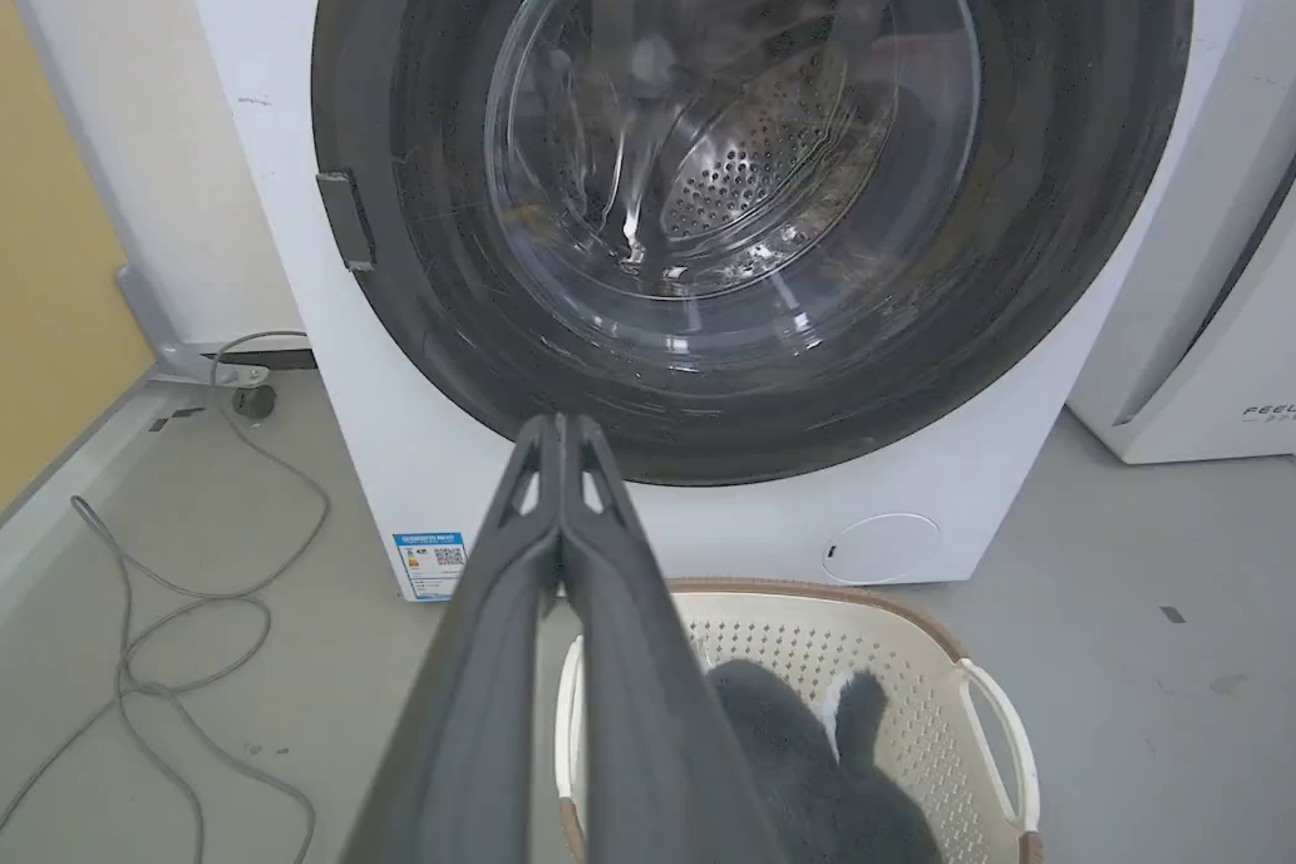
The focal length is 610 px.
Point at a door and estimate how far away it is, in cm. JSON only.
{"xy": [430, 301], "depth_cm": 41.4}
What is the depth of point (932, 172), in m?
0.40
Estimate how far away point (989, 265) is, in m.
0.38
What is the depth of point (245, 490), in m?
0.89
